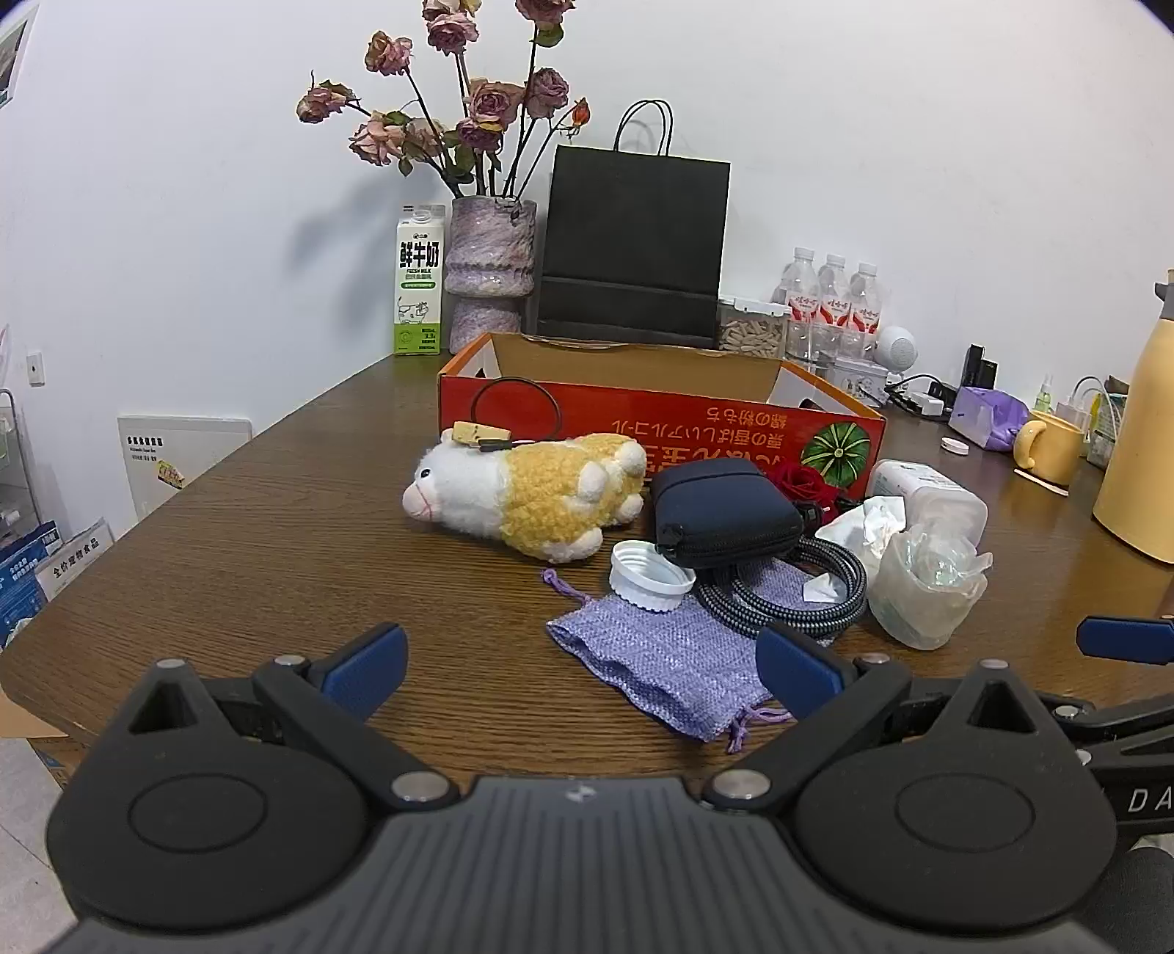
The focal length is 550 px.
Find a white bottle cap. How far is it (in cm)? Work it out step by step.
Position in the image: (650, 577)
Opposite edges: (611, 555), (682, 601)
Apparent span = √((682 - 611)² + (601 - 555)²) = 85 px
True span ≈ 3.9 cm
Distance from the camera = focal length · true span / apparent span = 550 · 3.9 / 85 = 25.2 cm
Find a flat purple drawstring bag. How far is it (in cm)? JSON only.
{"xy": [661, 661], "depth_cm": 20.8}
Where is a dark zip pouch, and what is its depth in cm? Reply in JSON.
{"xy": [723, 514], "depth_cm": 25.3}
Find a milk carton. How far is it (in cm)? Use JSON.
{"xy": [419, 283], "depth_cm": 75.3}
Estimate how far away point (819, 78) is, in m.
0.676
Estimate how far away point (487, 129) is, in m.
0.572
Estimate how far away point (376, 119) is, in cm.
54.6
